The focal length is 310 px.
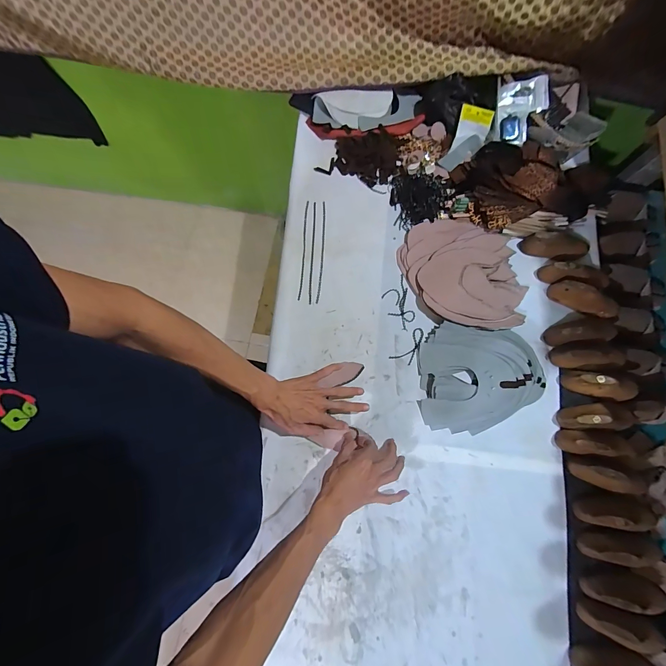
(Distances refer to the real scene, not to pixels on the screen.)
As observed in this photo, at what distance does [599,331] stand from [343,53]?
2.773ft

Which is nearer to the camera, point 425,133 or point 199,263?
point 425,133

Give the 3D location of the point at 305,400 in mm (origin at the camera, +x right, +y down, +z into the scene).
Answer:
(-47, 113, 535)

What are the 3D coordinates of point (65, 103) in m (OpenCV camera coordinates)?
(-1.001, -0.861, 1.179)

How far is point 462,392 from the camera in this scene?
58.1 centimetres

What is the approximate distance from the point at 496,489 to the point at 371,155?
2.428ft

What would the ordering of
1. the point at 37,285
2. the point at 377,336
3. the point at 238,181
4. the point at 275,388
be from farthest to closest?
the point at 238,181 → the point at 377,336 → the point at 275,388 → the point at 37,285

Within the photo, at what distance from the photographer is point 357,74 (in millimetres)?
713

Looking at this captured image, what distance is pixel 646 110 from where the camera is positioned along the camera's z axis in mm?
827

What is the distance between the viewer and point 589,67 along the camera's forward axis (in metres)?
0.736

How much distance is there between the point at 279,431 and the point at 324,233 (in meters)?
0.428

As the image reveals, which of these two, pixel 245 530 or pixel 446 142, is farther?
pixel 446 142

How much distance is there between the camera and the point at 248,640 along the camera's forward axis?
1.041 feet

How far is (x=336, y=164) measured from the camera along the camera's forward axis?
2.405 ft

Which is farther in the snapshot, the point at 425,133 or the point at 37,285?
the point at 425,133

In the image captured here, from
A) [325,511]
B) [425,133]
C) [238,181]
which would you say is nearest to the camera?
[325,511]

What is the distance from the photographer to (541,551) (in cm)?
55.7

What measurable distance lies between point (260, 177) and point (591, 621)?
1.749m

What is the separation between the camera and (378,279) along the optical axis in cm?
67.4

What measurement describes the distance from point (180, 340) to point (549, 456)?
668 mm

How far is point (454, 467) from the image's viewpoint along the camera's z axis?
23.35 inches

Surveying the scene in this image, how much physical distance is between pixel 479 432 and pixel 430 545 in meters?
0.217

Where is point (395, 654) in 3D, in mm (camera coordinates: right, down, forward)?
(104, 534, 527)
